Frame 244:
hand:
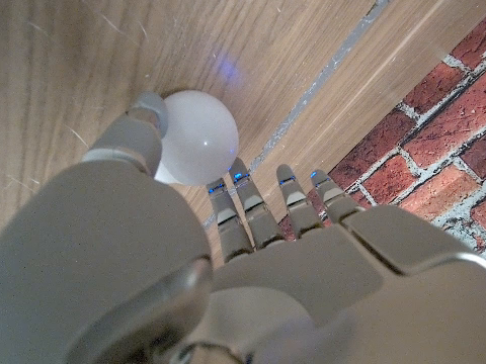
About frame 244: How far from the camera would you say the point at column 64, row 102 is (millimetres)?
133 millimeters
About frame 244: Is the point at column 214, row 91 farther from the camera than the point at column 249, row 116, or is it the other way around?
The point at column 249, row 116
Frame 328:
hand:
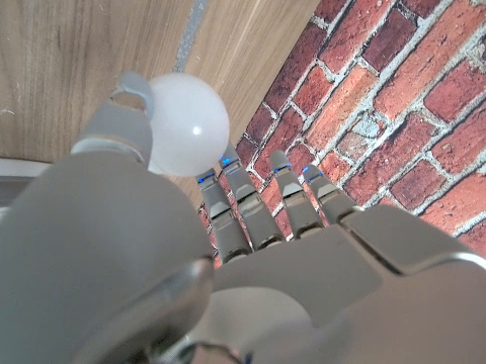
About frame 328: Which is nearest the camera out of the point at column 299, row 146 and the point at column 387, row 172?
The point at column 387, row 172
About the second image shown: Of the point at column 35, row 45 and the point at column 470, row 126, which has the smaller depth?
The point at column 35, row 45
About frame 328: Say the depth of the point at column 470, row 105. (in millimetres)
348 millimeters
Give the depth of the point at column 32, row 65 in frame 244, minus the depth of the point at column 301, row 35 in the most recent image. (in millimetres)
-358 millimeters
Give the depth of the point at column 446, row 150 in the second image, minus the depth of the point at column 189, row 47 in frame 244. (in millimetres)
229 millimeters
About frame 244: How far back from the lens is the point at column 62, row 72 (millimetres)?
123 millimeters
